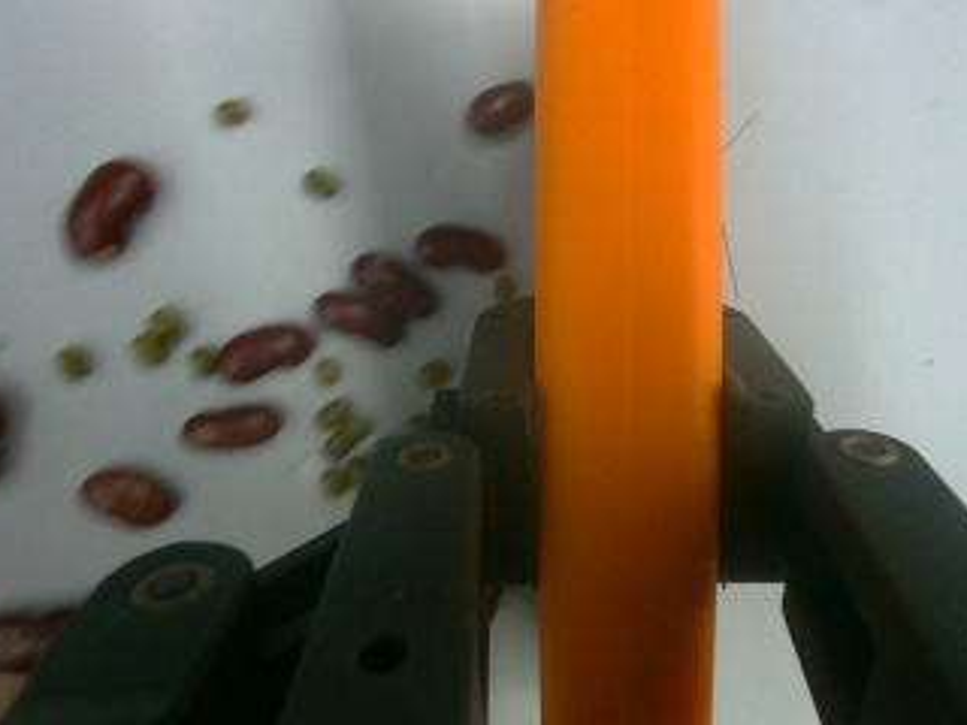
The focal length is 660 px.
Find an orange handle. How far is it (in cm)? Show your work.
Position in the image: (627, 52)
Edge pixels: (536, 362), (720, 362)
Span in pixels = 720 − 536 = 184 px
Physical span ≈ 1.9 cm
Distance from the camera = focal length × physical span / span in pixels = 660 × 1.9 / 184 = 6.8 cm
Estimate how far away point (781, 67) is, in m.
0.162
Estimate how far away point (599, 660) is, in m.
0.070
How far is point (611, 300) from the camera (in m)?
0.065
